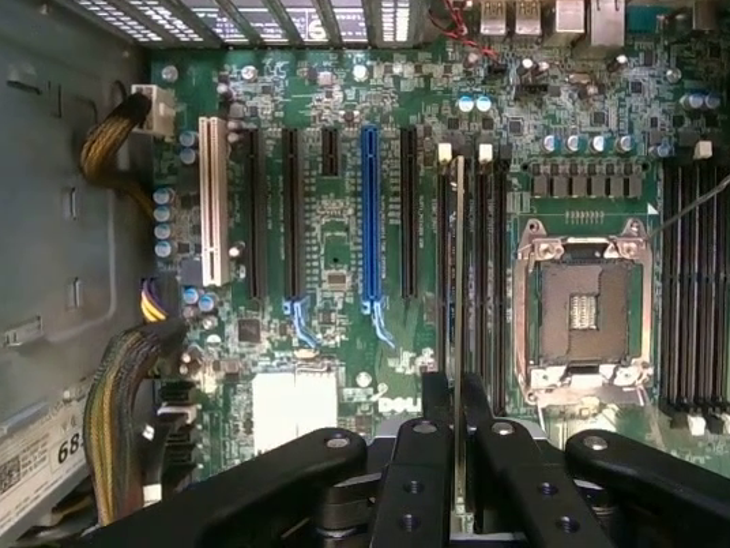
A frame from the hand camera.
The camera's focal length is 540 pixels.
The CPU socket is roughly 7.7 centimeters across.
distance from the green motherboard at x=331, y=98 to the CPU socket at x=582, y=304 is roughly 17.5 centimeters
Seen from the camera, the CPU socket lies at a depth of 29.3 centimeters.
